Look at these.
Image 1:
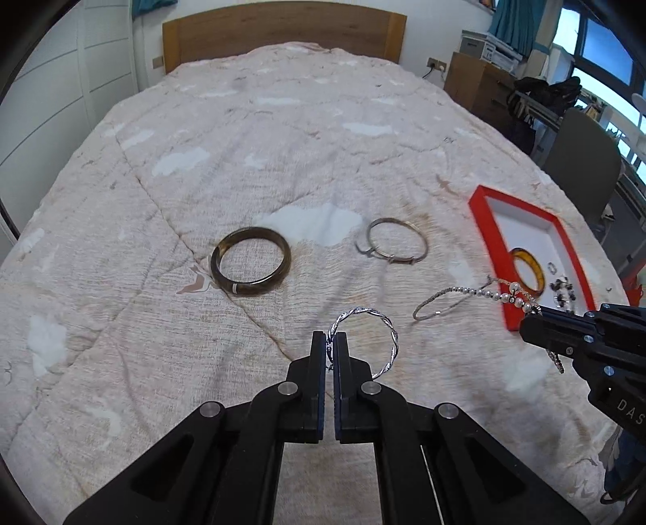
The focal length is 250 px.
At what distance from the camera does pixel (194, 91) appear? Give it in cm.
59.8 cm.
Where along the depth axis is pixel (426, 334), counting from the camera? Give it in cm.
19.8 cm.
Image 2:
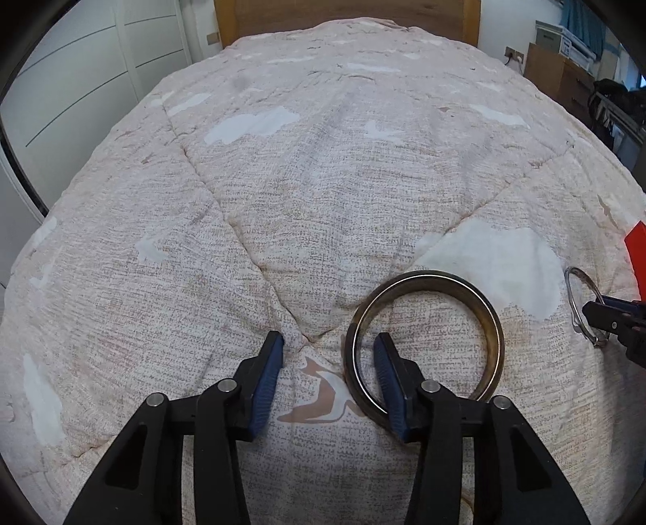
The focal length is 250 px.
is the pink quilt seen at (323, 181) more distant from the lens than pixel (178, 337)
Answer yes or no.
Yes.
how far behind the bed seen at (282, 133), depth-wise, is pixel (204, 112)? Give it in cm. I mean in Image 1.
7.1 cm.
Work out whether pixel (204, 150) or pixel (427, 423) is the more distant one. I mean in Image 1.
Pixel (204, 150).
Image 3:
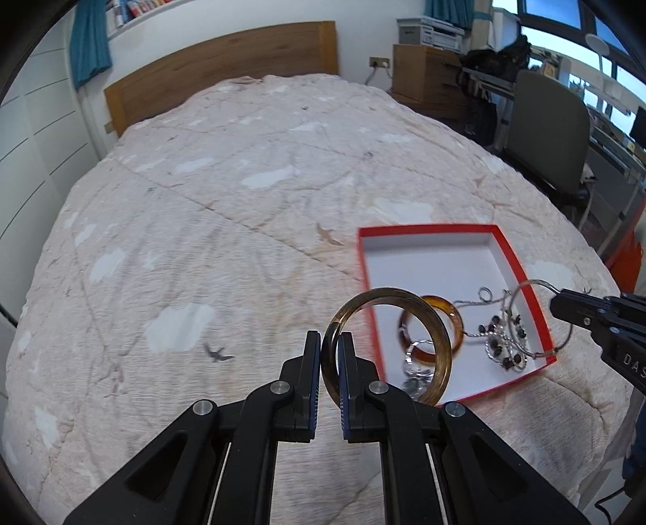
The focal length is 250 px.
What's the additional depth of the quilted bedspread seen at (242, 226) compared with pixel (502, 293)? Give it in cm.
9.9 cm.
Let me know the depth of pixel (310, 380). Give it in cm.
7.9 cm.
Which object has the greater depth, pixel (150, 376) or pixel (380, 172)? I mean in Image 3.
Pixel (380, 172).
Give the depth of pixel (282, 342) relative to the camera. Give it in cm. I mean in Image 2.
9.8 cm.
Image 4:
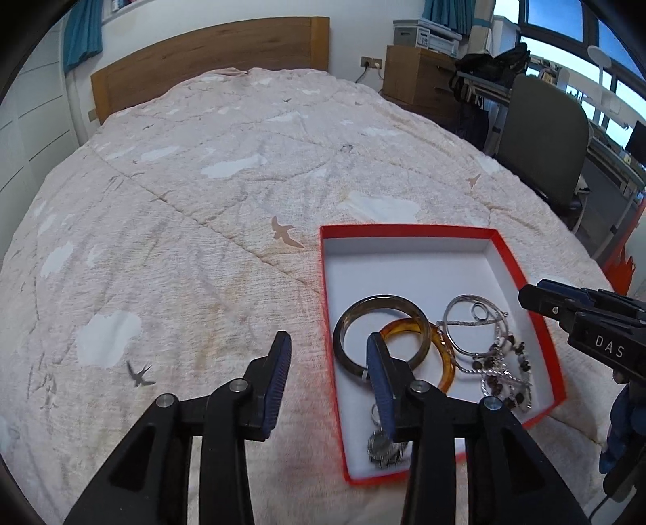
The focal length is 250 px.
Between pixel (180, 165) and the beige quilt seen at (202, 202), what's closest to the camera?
The beige quilt seen at (202, 202).
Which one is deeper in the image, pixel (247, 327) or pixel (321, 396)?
Pixel (247, 327).
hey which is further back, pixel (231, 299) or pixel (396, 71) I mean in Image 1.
Pixel (396, 71).
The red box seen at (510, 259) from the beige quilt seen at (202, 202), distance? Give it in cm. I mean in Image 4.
39.4 cm.
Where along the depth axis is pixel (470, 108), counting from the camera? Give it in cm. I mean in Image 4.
110.6 cm.
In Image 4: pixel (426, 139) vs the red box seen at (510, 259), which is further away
Pixel (426, 139).
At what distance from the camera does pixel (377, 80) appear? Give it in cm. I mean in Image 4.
140.5 cm.
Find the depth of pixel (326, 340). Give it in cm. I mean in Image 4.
18.0 cm.
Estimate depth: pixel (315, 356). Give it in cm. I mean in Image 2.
9.6 cm.
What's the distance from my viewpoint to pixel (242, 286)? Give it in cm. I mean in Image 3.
28.9 cm.
